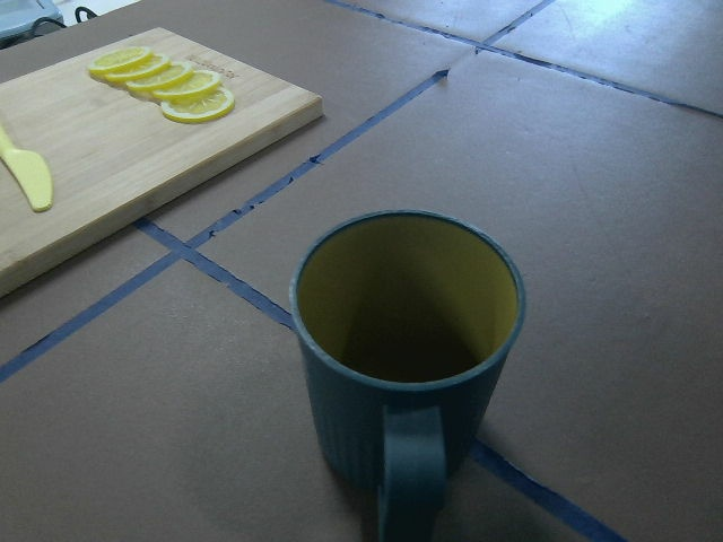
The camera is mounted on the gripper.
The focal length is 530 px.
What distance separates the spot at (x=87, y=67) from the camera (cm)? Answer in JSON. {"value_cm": 49}
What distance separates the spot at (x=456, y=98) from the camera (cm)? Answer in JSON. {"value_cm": 47}
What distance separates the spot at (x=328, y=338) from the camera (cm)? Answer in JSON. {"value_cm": 23}
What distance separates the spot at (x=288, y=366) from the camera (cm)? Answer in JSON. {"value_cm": 27}
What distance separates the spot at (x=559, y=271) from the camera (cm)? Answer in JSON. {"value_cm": 32}
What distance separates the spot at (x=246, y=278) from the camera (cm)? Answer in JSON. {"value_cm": 32}
